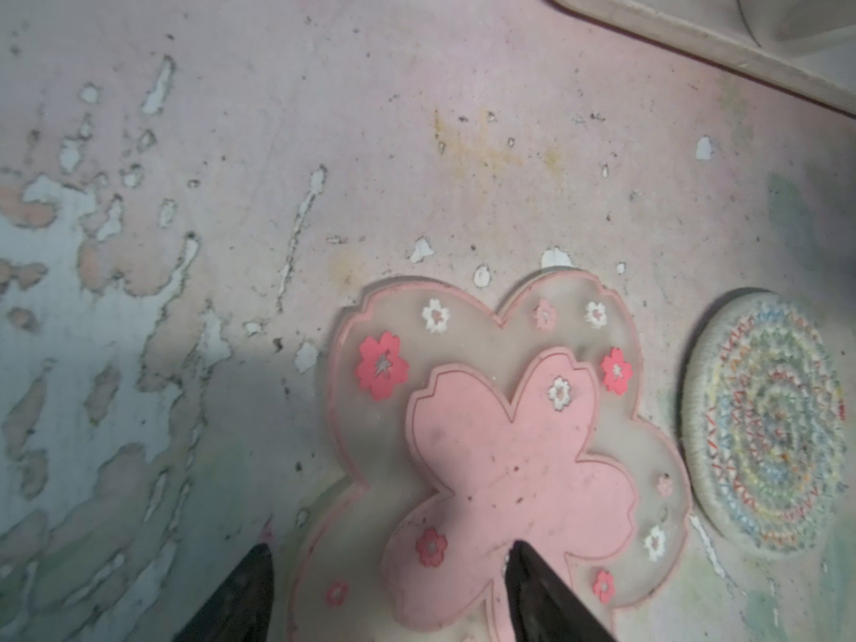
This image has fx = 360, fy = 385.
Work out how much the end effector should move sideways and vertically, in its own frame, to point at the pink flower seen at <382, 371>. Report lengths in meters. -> left 0.001, up 0.033
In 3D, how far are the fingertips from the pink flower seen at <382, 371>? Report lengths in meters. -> 0.047
